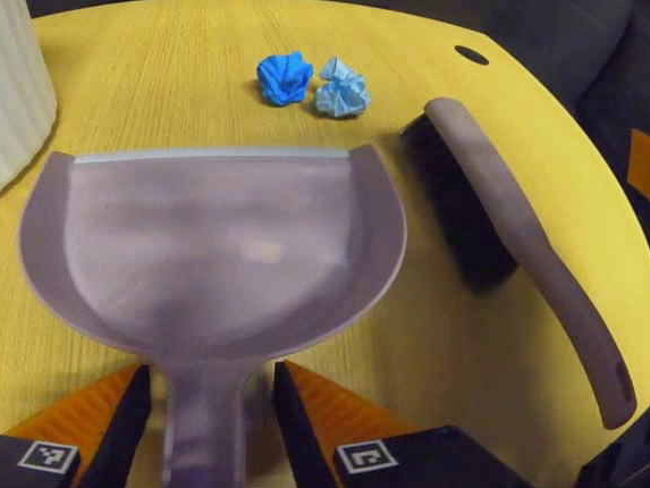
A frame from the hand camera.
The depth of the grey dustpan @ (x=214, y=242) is 171 millimeters.
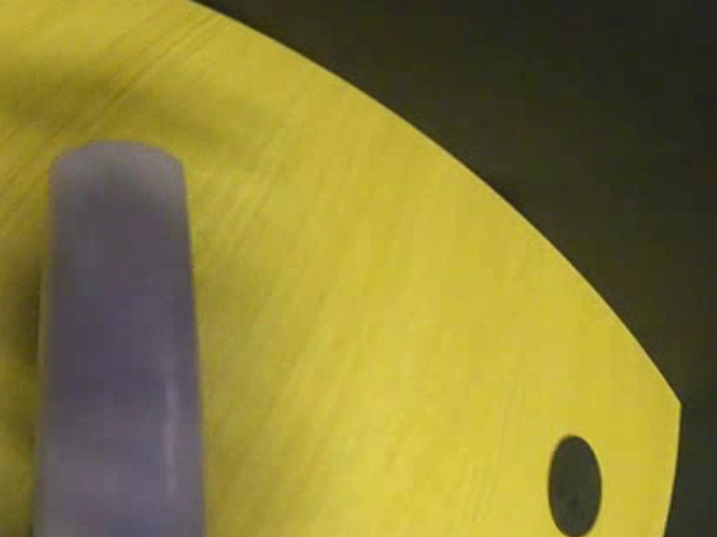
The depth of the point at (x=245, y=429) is 182 millimeters.
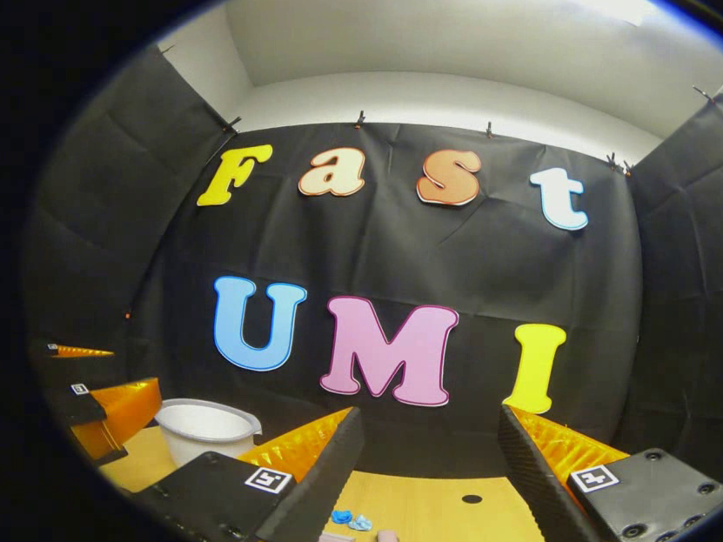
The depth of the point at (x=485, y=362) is 660 millimeters.
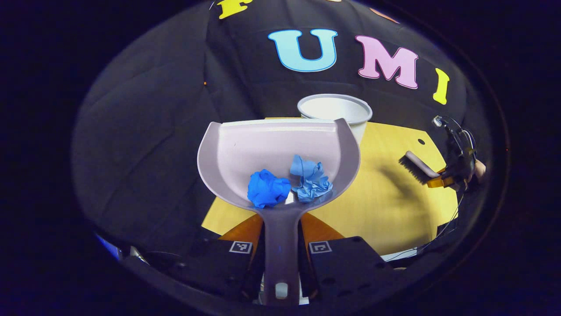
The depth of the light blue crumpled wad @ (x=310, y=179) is 150 millimeters.
